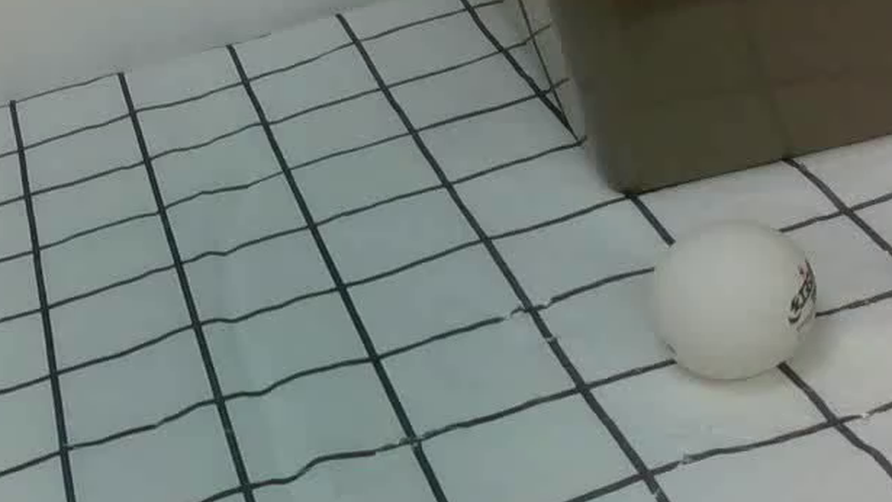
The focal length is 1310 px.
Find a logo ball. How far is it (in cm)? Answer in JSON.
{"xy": [733, 299], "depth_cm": 32.3}
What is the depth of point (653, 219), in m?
0.40
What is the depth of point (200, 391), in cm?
37.6
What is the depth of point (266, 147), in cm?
47.8
